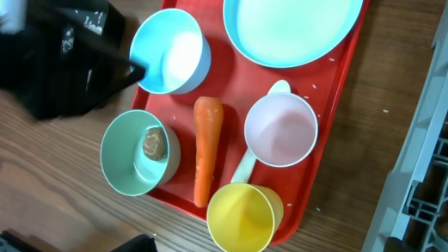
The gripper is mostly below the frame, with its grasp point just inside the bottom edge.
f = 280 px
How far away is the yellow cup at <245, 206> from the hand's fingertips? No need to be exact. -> 10 in.
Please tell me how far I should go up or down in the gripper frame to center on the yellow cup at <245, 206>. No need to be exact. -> Down 6 in.
